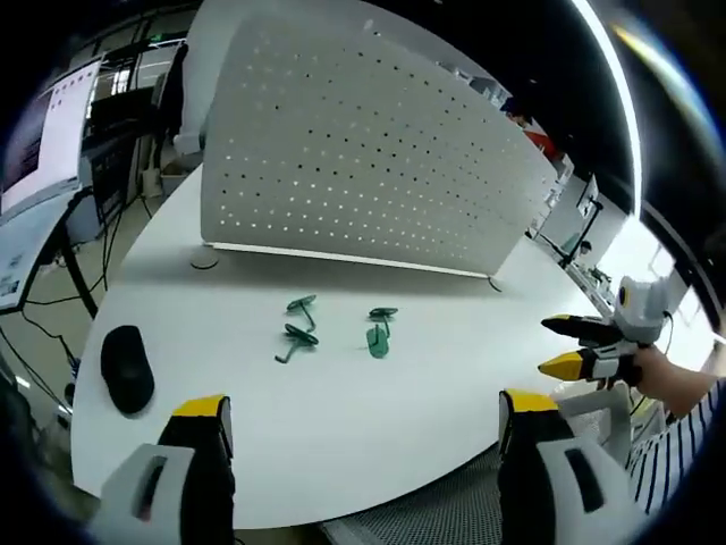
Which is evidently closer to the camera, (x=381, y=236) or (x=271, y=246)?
(x=271, y=246)

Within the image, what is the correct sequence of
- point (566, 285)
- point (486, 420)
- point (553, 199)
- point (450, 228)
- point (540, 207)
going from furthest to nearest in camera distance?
point (553, 199), point (566, 285), point (540, 207), point (450, 228), point (486, 420)

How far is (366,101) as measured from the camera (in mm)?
254

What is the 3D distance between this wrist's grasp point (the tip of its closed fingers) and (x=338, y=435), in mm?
133

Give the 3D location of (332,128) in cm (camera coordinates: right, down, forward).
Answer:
(-4.1, -20.8, 27.1)

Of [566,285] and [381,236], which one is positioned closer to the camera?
[381,236]

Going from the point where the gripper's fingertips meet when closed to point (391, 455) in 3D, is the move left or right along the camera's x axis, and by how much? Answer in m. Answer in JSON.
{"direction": "right", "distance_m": 0.032}

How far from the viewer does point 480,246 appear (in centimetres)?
52.3

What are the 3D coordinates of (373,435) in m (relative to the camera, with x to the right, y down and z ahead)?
(0.011, 0.160, 0.218)

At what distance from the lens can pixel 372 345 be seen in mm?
308

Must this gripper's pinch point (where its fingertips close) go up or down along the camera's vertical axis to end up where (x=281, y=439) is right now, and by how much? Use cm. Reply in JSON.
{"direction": "down", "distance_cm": 9.7}

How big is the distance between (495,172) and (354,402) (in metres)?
0.463

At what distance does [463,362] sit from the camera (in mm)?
342

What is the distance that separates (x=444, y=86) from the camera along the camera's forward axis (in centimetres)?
25.1

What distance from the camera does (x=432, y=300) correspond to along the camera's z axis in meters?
0.439

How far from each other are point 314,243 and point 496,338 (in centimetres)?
39.2

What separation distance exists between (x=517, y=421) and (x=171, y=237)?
0.487 meters

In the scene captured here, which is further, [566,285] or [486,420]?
[566,285]

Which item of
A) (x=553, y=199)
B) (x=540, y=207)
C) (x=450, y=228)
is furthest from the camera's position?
(x=553, y=199)

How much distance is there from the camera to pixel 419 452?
21.3cm

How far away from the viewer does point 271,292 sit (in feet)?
1.044

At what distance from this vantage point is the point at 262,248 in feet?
1.240

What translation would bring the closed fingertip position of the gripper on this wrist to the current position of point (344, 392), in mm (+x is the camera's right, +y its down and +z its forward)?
(-19, 70, 123)

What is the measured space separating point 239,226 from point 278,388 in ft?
0.815

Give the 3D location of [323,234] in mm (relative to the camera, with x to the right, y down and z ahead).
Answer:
(-66, -82, 388)

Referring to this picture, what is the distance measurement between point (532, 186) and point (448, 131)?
292 mm

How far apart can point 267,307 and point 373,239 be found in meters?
0.223
